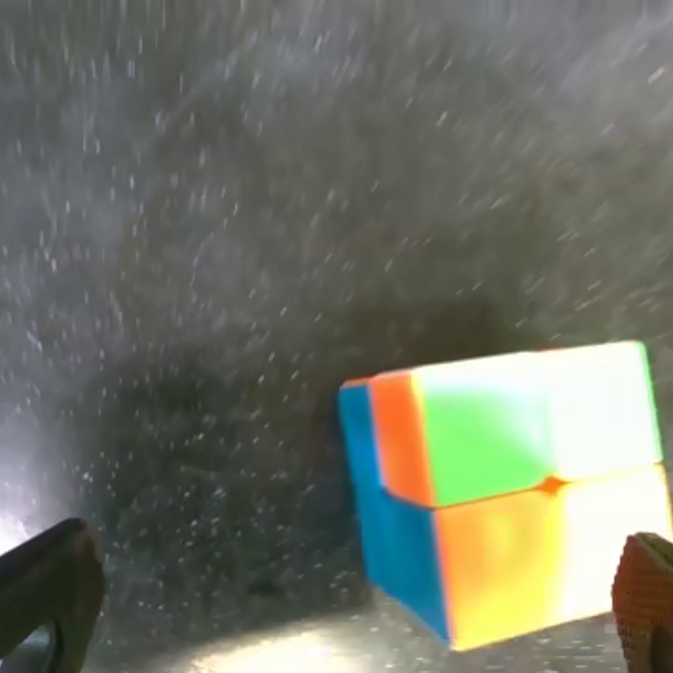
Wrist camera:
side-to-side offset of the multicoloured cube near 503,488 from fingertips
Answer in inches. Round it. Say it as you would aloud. right one inch
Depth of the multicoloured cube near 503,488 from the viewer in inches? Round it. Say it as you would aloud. four inches
